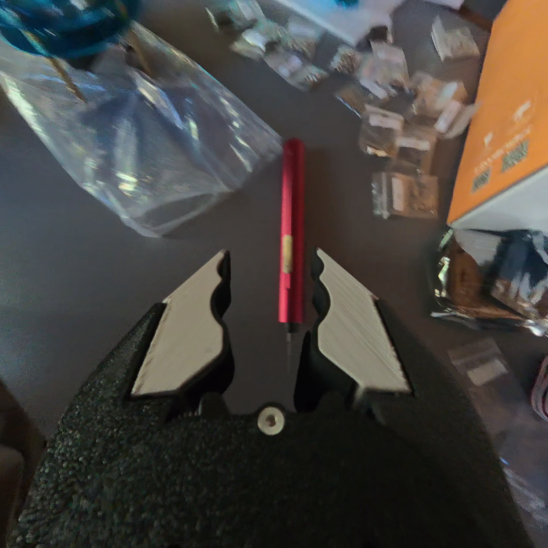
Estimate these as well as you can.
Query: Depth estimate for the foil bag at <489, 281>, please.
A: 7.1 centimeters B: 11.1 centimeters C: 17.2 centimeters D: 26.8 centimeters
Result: C
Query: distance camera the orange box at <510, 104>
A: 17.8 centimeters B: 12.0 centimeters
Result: A
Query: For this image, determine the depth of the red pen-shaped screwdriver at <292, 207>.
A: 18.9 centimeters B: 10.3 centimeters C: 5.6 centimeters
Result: A
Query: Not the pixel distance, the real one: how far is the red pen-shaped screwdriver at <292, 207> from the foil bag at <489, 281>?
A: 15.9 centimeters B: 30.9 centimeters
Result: A
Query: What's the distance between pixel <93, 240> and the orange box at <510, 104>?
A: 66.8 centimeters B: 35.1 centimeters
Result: B
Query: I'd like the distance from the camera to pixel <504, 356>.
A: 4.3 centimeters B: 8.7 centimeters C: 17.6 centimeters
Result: C
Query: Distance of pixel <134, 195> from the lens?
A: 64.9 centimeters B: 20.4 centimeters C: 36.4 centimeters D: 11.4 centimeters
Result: B
